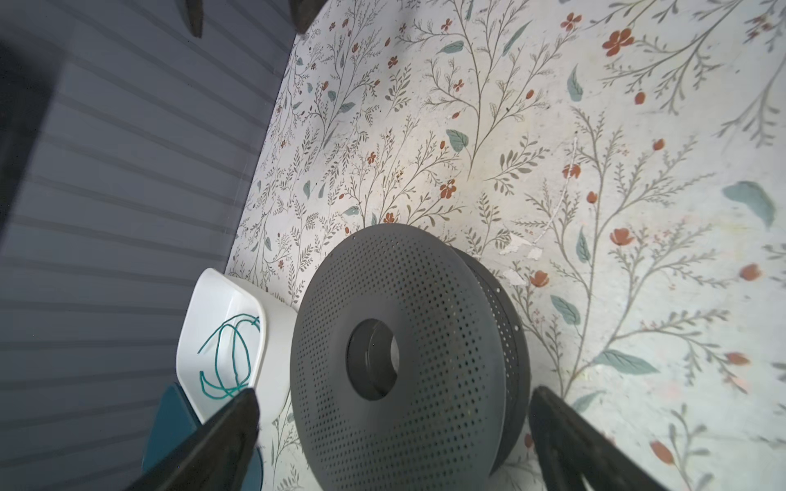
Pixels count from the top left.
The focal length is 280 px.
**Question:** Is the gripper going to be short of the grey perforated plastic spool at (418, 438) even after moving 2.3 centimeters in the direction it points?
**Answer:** yes

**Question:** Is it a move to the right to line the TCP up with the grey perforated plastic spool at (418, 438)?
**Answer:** yes

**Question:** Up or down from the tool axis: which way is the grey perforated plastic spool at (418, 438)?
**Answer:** down

